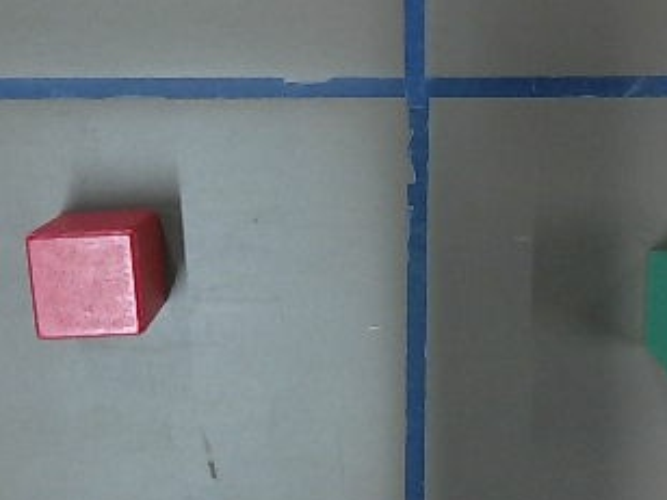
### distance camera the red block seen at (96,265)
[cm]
44.2 cm

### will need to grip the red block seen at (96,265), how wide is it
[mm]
63 mm

